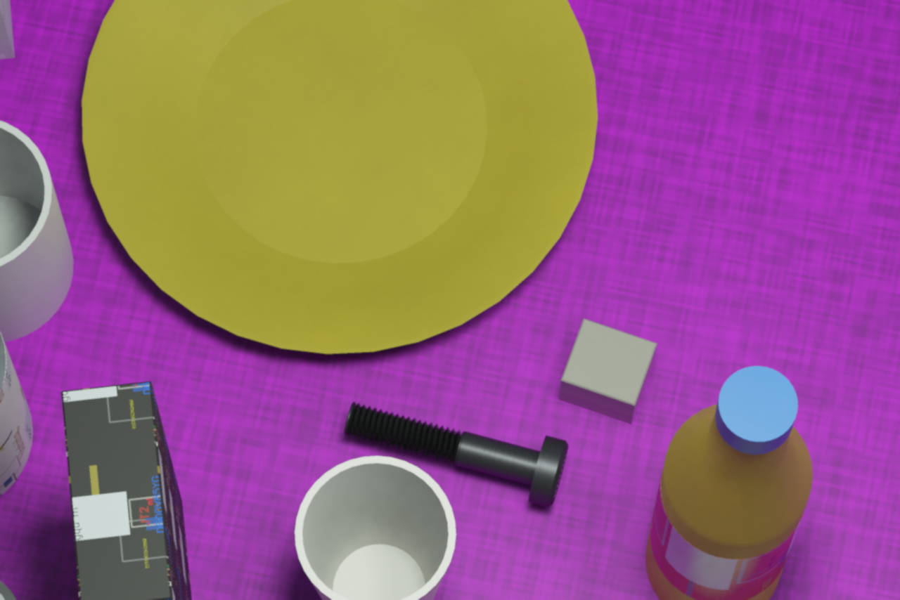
- Depth to the bottle located at 730,494, please. Answer in cm. Number only.
= 138
- If I'm looking through this camera, how far away is the cup located at 375,532? Answer in cm. Number only.
= 153
- Depth reading at the bolt located at 466,450? Answer in cm. Number only.
= 153
- How far from the camera would you say the plate located at 339,157 is? Answer in cm. Number only.
= 160
- In terms of distance to the camera, which is greater: the point at 80,412 or the point at 502,20?
= point at 502,20
